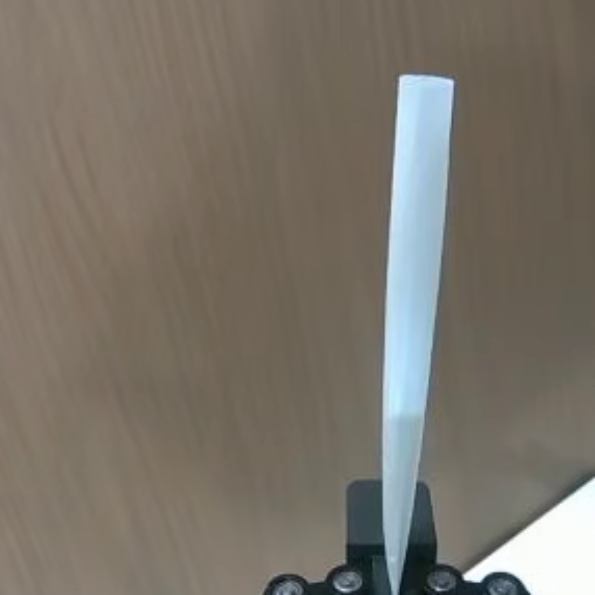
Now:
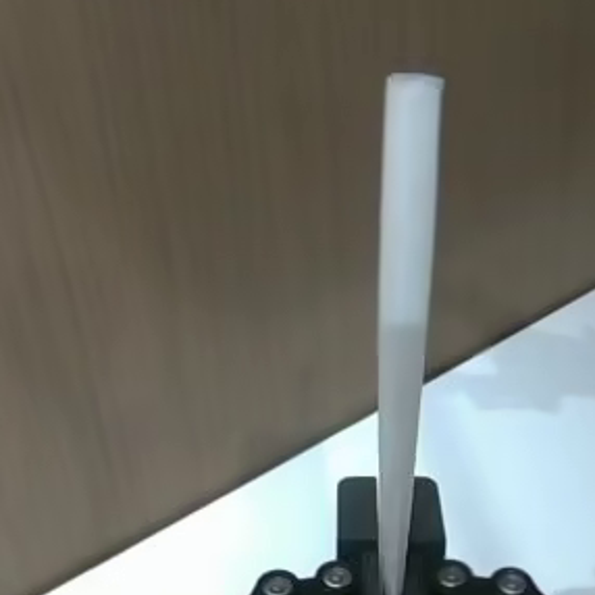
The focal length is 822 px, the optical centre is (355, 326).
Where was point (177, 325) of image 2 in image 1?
[261, 533]
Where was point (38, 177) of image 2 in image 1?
[134, 432]
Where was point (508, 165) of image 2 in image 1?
[553, 335]
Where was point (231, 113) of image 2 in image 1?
[293, 346]
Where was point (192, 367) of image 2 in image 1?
[277, 568]
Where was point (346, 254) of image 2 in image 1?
hidden
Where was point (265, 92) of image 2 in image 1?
[320, 322]
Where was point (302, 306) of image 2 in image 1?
hidden
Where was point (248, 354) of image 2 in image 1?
[327, 548]
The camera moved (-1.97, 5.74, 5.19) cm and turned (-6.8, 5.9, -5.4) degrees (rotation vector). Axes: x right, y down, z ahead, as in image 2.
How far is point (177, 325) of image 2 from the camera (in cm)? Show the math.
Match in image 1: (261, 533)
Lens distortion: small
Without the rotation = (261, 533) rotated by (6.8, -5.9, 5.4) degrees = (162, 421)
Parallax in y = 421 - 325 = 96 px
Pixels from centre = 421 - 326 = 95 px
Depth = (focal length · move down - pixels from centre · move ahead) / parallax = (822 · 5.74 - 95 · 5.19) / 96 = (4718.28 - 493.05) / 96 = 4225.23 / 96 = 44.0 cm
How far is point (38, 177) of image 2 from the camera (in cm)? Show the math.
Match in image 1: (134, 432)
Lens distortion: small
Without the rotation = (134, 432) rotated by (6.8, -5.9, 5.4) degrees = (37, 310)
Parallax in y = 310 - 177 = 133 px
Pixels from centre = 310 - 326 = -16 px
Depth = (focal length · move down - pixels from centre · move ahead) / parallax = (822 · 5.74 - (-16) · 5.19) / 133 = (4718.28 - (-83.04)) / 133 = 4801.32 / 133 = 36.1 cm
